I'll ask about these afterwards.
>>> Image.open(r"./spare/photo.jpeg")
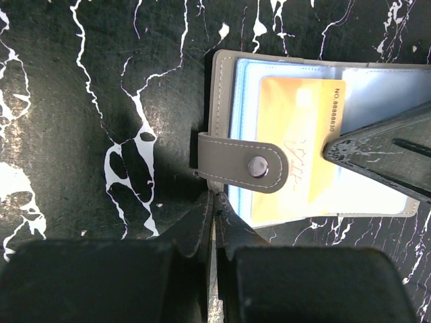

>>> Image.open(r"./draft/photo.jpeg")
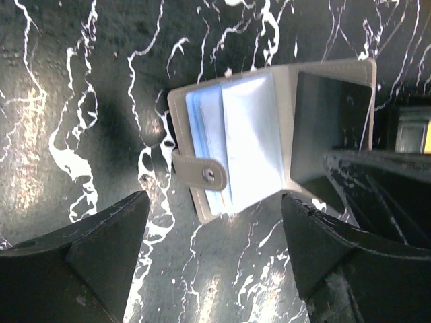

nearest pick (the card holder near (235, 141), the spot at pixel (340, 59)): The card holder near (235, 141)
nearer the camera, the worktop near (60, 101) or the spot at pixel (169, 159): The worktop near (60, 101)
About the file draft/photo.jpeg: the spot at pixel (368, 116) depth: 5 inches
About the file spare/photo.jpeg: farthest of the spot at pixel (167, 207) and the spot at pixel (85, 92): The spot at pixel (167, 207)
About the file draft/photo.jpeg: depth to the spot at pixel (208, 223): 9 inches
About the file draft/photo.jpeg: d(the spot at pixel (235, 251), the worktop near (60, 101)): 7 inches
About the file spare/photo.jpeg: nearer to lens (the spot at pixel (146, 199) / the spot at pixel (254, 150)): The spot at pixel (254, 150)
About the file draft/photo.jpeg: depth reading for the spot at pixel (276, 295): 11 inches
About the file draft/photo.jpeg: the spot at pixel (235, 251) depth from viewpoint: 9 inches
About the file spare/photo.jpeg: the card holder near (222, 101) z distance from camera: 5 inches
